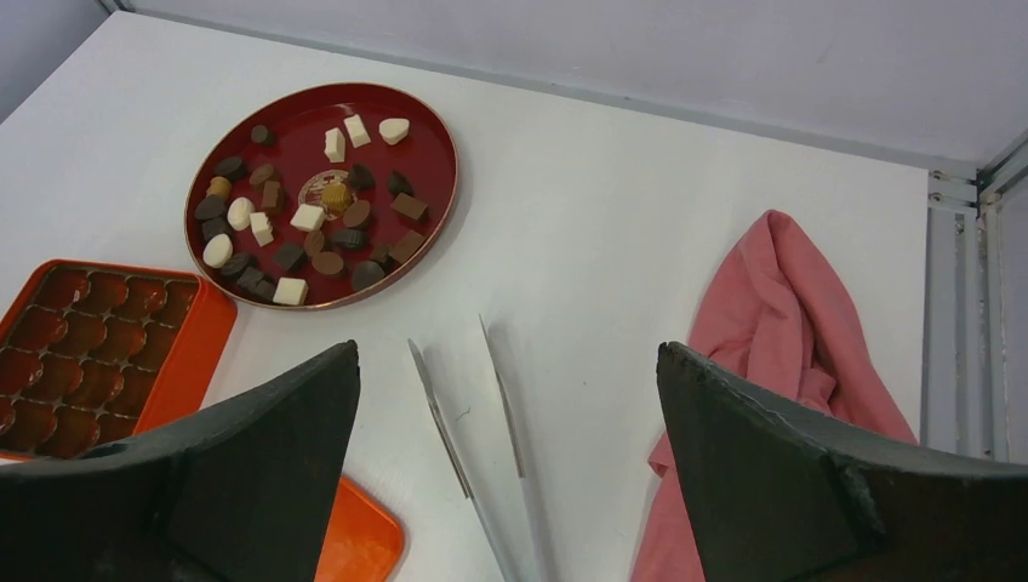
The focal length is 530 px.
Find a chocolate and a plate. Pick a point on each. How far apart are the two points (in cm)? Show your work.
Chocolate: at (309, 218), depth ≈ 55.0 cm
Plate: at (424, 158), depth ≈ 59.3 cm
Gap across the image ≈ 13.6 cm
Depth gap = 59.3 - 55.0 = 4.3 cm
Total distance = √(gap across the image² + depth gap²) = √(13.6² + 4.3²) = 14.3 cm
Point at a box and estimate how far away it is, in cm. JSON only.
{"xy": [85, 340], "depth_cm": 48.9}
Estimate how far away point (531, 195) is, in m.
0.565
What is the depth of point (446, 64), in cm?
67.5
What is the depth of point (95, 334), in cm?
49.1
